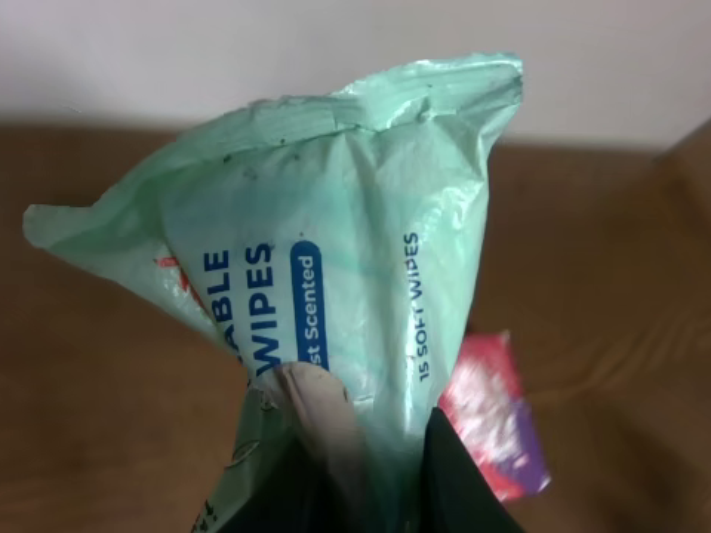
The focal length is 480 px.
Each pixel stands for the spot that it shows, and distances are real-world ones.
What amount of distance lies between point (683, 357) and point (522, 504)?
366mm

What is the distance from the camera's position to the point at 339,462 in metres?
0.075

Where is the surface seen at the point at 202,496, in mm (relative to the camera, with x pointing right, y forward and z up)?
(-105, 331, -158)

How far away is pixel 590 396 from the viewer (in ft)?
1.726

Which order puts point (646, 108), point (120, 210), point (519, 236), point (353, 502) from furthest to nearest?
point (646, 108) > point (519, 236) > point (120, 210) > point (353, 502)

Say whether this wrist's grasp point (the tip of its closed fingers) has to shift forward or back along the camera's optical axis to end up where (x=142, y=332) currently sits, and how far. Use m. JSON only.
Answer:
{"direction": "forward", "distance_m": 0.269}

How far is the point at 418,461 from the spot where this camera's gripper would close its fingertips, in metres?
0.018

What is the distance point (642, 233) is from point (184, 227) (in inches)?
31.46

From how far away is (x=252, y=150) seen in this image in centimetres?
9.4

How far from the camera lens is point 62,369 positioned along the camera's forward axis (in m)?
0.332

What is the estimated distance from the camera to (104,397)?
334 mm

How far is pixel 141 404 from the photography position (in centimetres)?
34.2

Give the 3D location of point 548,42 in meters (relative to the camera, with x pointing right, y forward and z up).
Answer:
(0.201, 0.493, 0.234)

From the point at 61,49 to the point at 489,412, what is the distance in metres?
0.420

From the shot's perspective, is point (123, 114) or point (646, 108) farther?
point (646, 108)

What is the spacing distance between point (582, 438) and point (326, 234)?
512 millimetres

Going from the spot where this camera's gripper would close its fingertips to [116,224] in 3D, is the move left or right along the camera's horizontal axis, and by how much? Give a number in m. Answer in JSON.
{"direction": "left", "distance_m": 0.050}

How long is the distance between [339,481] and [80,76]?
1.330 feet

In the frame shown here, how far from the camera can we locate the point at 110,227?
98 mm

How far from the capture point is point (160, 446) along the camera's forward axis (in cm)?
33.5

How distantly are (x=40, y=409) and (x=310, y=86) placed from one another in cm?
33.7

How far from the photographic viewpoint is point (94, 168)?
1.334ft

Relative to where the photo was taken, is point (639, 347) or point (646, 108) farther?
point (646, 108)

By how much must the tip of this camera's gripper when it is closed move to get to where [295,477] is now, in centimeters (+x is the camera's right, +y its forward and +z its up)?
(-1.0, -2.5, 0.3)

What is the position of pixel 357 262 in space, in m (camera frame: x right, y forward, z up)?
(0.000, 0.084, 0.001)

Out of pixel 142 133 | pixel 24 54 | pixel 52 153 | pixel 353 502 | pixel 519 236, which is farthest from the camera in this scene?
pixel 519 236
